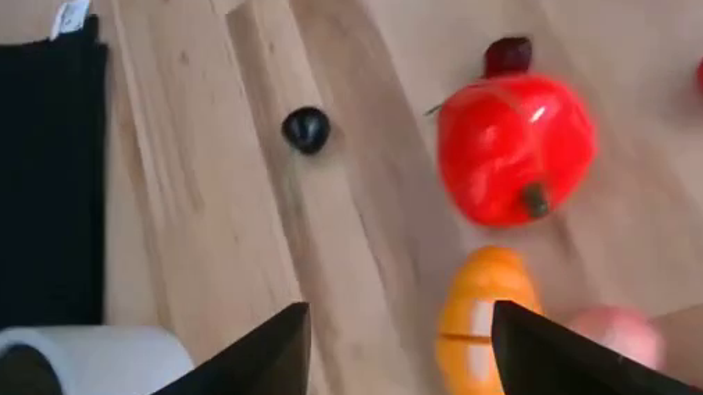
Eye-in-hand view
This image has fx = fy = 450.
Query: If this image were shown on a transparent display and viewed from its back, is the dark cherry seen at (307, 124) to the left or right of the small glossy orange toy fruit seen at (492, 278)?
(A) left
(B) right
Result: (B) right
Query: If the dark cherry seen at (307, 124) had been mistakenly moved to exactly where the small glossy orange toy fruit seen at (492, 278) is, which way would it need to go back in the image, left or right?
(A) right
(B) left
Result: (B) left
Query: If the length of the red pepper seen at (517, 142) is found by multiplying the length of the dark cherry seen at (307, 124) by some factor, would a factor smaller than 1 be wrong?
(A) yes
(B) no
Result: (A) yes
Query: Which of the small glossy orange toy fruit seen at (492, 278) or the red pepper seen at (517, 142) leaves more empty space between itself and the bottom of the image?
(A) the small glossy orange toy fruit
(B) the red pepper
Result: (B) the red pepper
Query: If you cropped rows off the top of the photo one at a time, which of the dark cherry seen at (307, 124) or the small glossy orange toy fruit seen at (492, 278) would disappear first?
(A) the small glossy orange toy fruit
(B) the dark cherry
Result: (B) the dark cherry
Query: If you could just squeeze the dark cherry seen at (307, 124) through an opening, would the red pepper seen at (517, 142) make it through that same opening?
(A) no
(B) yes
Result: (A) no
